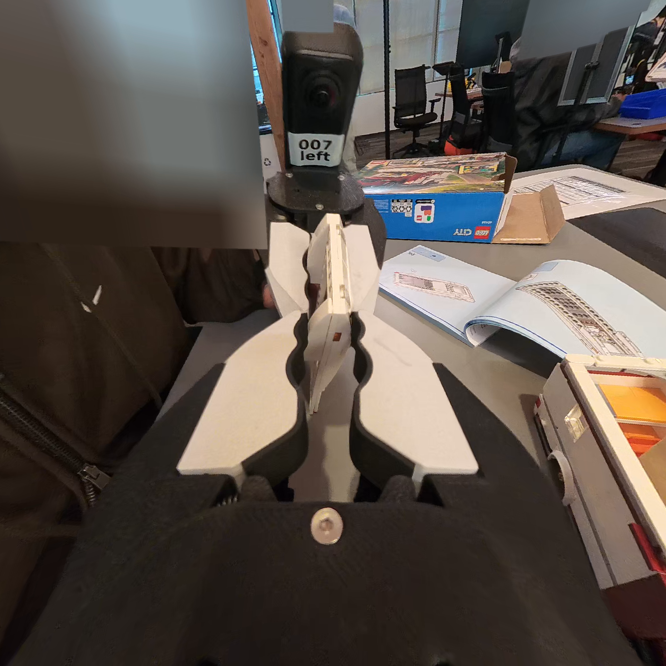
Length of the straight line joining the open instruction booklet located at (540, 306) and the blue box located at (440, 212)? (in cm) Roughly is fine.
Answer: 24 centimeters
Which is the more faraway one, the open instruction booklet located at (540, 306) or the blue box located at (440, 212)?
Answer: the blue box
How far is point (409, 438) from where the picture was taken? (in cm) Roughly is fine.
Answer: 7 centimeters
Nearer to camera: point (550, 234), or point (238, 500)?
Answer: point (238, 500)
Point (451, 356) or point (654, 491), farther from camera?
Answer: point (451, 356)
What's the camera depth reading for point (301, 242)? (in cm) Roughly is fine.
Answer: 19 centimeters
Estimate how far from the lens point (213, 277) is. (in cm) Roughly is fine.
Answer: 36 centimeters
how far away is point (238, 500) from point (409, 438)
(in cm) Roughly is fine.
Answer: 4 centimeters
